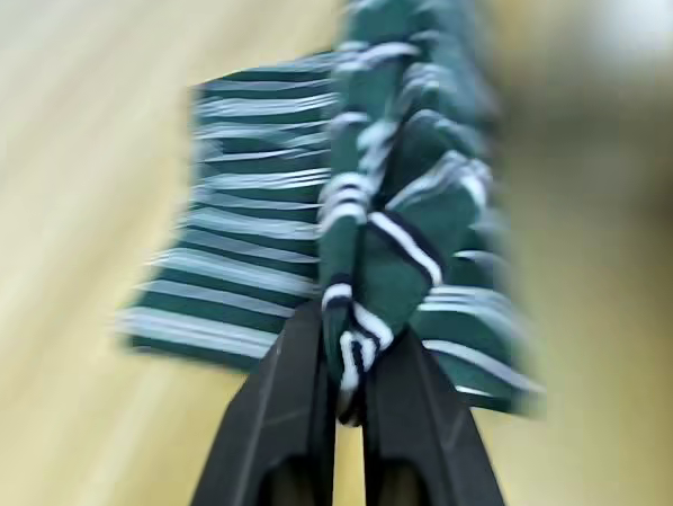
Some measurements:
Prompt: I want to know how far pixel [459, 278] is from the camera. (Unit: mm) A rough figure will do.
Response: around 144 mm

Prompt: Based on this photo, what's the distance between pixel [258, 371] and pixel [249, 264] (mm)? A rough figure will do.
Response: around 115 mm

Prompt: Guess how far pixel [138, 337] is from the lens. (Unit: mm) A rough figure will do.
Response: around 181 mm

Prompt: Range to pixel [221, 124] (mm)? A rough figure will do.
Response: around 228 mm

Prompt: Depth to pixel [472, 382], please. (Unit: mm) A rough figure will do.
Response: around 127 mm

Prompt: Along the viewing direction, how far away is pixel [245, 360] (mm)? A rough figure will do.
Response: around 157 mm

